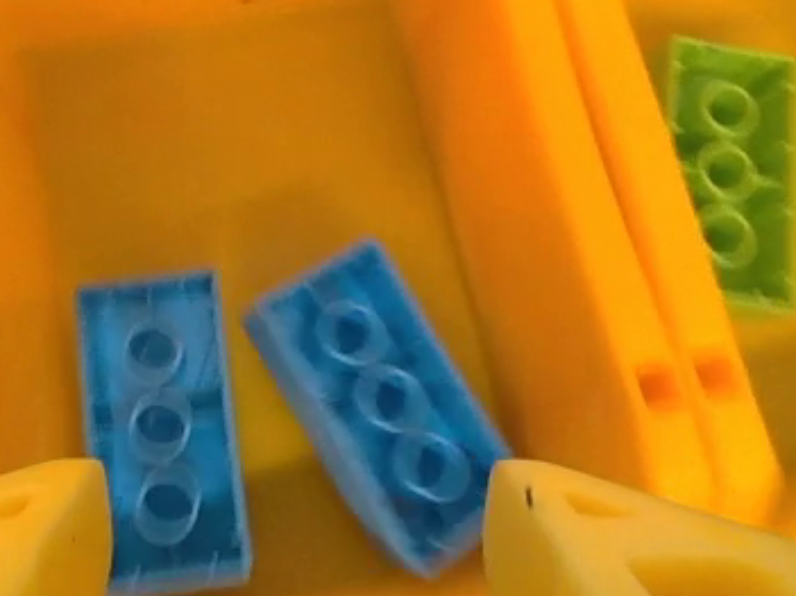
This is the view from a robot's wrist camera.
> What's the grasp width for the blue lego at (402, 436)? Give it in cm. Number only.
3.4
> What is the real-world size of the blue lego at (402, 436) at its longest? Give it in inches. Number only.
2.5
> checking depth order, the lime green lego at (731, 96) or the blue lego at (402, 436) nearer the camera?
blue lego
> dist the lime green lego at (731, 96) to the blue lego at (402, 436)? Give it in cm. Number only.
11.6
